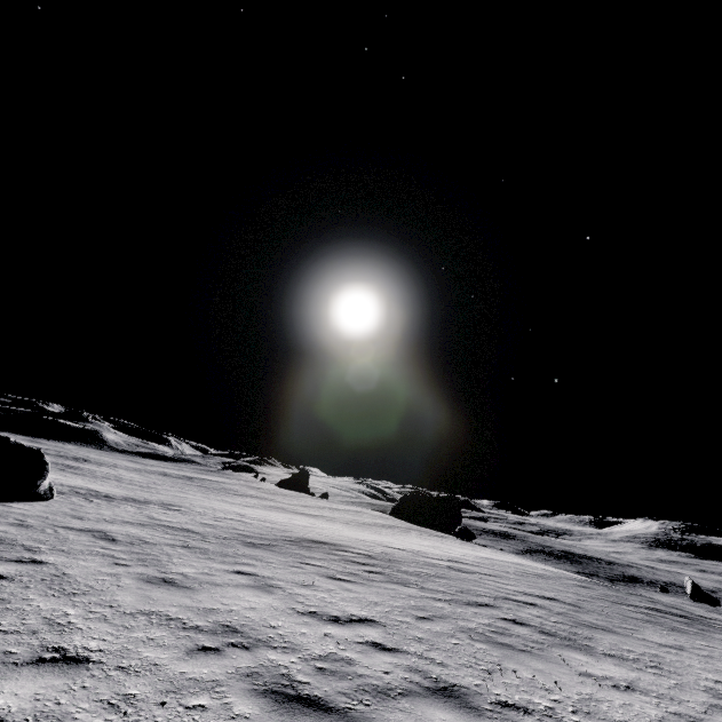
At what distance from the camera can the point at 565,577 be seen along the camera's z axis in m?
19.9

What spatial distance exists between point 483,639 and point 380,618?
175cm

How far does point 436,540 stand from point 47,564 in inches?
1151

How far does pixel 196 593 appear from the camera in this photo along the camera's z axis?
6.06 m

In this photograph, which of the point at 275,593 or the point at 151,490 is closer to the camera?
the point at 275,593

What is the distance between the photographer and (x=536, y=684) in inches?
184

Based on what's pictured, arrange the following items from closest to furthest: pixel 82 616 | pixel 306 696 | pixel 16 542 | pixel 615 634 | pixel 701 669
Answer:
pixel 306 696 → pixel 82 616 → pixel 701 669 → pixel 16 542 → pixel 615 634

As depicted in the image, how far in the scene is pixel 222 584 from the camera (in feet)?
22.4

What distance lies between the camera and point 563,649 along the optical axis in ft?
20.9

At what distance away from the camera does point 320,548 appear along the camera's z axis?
13391 mm

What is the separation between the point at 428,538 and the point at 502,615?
82.8ft

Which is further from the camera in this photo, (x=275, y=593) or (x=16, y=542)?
(x=16, y=542)

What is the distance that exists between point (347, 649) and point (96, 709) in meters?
2.89

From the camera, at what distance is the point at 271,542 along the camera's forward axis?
1307cm

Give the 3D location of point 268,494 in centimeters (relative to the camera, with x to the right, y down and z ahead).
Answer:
(-1408, 2083, 5555)

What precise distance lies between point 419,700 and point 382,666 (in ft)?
2.47

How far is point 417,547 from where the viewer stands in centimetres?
1957

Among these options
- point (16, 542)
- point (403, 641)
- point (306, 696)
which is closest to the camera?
point (306, 696)

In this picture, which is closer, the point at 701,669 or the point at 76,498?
the point at 701,669

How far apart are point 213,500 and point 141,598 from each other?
29.6m

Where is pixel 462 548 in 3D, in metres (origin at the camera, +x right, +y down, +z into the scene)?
(7.62, 14.26, 27.20)

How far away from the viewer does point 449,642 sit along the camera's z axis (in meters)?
5.65

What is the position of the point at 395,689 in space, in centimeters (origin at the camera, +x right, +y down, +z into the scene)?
(38, 362, 396)
